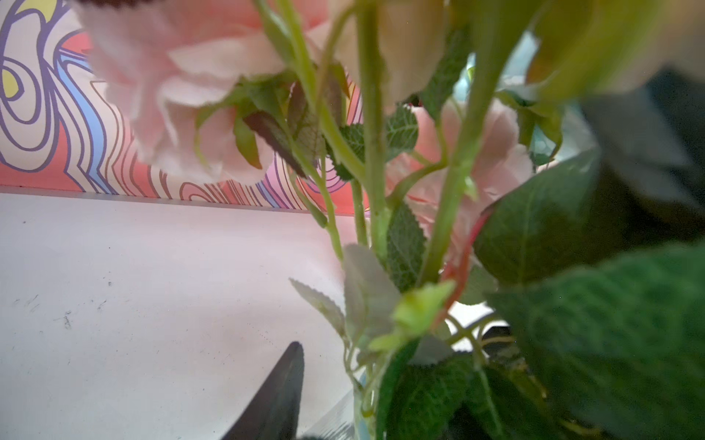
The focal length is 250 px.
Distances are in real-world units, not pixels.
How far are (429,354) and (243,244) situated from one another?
0.445 metres

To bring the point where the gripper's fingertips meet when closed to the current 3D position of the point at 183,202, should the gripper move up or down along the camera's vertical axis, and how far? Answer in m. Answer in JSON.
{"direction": "up", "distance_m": 0.075}

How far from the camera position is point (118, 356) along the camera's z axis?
260 millimetres

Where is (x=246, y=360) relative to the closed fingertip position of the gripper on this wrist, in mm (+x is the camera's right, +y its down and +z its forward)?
(-135, 119, 215)

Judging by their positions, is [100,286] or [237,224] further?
[237,224]

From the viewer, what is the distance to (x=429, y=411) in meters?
0.062

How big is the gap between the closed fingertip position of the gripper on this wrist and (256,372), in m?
0.275

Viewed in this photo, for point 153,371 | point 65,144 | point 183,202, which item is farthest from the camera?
point 183,202

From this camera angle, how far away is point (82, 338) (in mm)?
259

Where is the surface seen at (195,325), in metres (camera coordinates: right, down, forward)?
(-0.205, 0.131, 0.315)

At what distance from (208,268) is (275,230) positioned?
0.515ft

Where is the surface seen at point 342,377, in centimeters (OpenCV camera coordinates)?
(-1.7, 21.2, 34.5)

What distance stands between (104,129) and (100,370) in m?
0.332

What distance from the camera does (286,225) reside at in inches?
21.56

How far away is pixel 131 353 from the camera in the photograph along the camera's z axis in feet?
0.874

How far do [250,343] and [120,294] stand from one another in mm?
169

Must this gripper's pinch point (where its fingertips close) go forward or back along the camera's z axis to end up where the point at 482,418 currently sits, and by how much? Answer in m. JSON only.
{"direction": "back", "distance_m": 0.037}

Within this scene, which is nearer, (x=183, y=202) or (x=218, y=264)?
(x=218, y=264)

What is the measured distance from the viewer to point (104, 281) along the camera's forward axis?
30.9 cm

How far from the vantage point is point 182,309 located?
1.057 feet

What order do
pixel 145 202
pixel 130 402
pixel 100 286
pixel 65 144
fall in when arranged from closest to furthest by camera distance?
pixel 130 402
pixel 100 286
pixel 65 144
pixel 145 202

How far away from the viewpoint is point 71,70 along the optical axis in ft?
1.097

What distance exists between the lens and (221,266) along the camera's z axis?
1.299 ft

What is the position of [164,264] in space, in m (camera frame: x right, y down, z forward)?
(-0.278, 0.066, 0.358)

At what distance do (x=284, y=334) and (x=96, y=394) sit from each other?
0.189 metres

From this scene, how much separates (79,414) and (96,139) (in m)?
0.359

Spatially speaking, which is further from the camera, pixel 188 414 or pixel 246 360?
pixel 246 360
